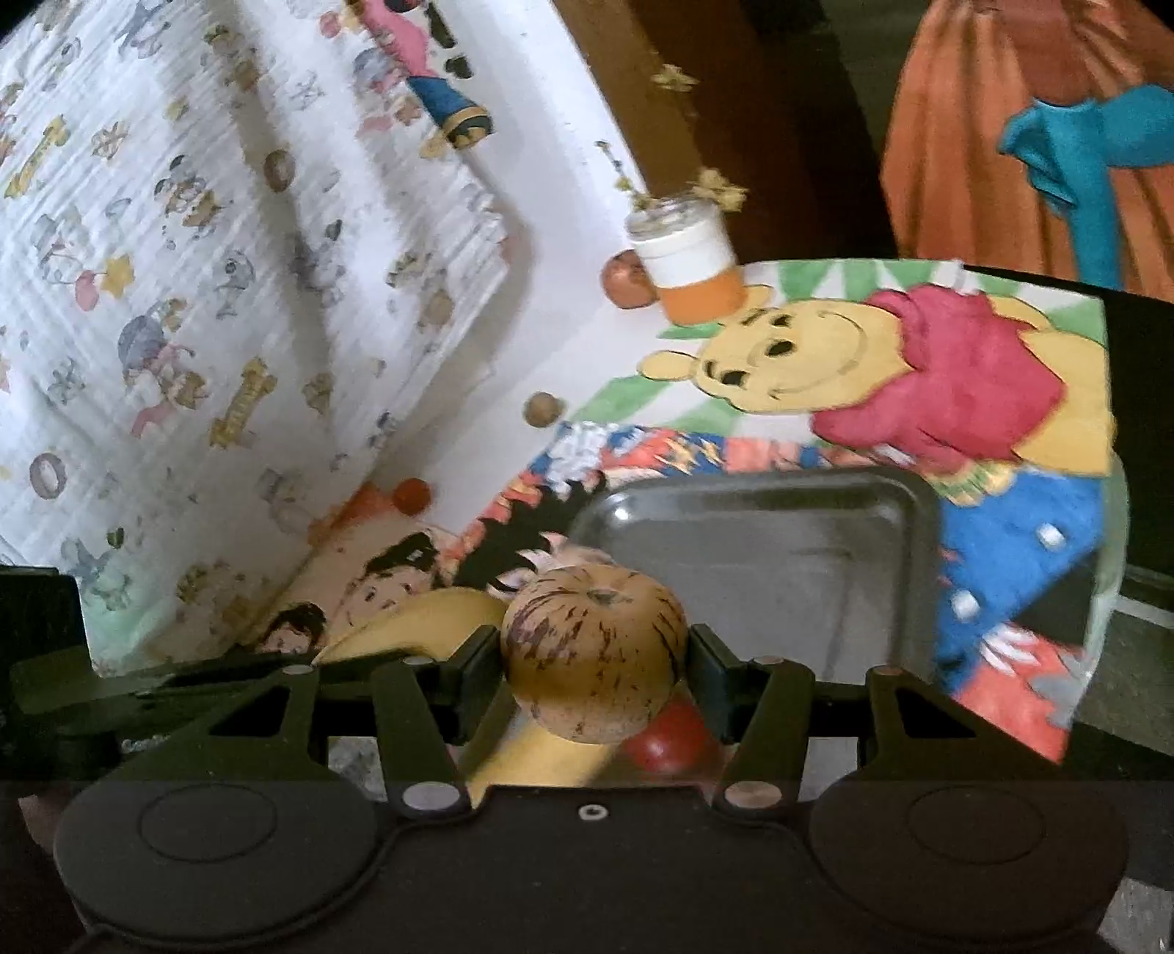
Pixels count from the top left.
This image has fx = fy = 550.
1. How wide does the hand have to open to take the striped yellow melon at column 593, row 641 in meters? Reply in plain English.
Approximately 0.043 metres.
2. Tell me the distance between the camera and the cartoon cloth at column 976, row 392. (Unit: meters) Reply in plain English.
Around 0.272 metres.
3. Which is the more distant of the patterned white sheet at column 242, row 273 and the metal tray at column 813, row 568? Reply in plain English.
The patterned white sheet is deeper.
